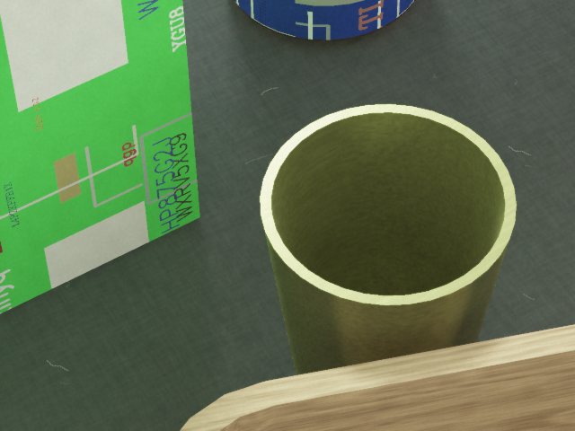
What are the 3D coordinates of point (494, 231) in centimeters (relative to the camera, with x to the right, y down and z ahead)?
(5.8, 0.4, 54.5)

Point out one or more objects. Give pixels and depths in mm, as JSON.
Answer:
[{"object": "cup", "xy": [384, 234], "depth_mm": 589}]

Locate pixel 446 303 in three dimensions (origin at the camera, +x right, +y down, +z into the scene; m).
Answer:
(0.042, 0.023, 0.518)

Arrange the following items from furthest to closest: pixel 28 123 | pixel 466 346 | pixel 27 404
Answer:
pixel 27 404 > pixel 28 123 > pixel 466 346

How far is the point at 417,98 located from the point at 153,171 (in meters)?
0.113

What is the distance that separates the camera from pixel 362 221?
0.584 meters

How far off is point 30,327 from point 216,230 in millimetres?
71

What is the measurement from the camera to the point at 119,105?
1.930ft

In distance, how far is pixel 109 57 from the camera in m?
0.570

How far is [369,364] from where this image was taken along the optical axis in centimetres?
51.5

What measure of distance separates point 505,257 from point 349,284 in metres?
0.066

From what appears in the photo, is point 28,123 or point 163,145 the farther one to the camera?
point 163,145

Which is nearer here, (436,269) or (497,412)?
(497,412)

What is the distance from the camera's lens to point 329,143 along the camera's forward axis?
55.6 centimetres

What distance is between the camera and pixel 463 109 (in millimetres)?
681

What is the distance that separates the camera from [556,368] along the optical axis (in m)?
0.523

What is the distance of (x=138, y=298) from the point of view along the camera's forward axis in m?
0.633

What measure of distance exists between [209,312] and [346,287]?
5.2cm
